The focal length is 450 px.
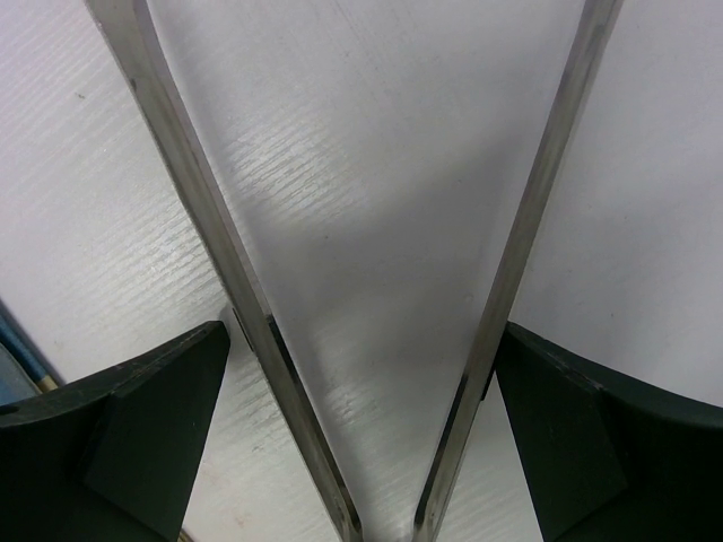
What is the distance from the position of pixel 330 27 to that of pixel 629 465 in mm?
129

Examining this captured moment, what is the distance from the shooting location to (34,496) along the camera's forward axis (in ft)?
0.21

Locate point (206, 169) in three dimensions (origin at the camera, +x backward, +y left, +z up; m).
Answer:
(-0.139, 0.047, 0.031)

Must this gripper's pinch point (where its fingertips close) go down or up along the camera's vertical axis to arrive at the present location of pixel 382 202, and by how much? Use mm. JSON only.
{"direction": "up", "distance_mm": 42}

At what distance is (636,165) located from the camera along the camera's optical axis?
136 millimetres

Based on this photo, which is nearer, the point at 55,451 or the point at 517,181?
the point at 55,451

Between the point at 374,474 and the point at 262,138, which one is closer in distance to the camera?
the point at 262,138

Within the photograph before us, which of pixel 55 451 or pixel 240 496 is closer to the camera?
pixel 55 451

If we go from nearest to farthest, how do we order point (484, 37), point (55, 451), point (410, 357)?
point (55, 451), point (484, 37), point (410, 357)

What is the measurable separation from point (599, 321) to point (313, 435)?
0.11 metres

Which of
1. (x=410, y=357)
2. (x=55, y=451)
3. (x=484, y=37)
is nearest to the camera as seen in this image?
(x=55, y=451)

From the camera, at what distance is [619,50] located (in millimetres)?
129

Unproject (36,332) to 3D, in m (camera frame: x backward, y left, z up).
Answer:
(-0.152, 0.111, -0.022)

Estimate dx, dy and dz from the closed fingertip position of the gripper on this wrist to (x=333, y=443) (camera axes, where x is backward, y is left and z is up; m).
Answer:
(-0.012, 0.009, -0.042)

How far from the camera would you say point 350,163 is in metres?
0.14

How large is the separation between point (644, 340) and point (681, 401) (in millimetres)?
80

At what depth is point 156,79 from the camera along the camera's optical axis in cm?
13.3

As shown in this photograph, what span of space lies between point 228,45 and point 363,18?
40 millimetres

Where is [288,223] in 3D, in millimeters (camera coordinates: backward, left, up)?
(-142, 22, 15)

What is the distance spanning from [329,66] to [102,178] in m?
0.08

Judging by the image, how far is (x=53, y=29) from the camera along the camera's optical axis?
13.1 cm

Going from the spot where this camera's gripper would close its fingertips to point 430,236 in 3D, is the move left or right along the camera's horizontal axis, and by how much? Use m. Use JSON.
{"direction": "right", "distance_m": 0.023}

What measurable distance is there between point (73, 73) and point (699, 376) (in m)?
0.23

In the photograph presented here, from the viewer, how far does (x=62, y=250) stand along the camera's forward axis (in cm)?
14.6

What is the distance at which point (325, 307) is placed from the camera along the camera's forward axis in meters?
0.15

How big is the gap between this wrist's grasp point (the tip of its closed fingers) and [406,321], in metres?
0.02

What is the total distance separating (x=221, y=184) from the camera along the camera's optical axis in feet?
0.46
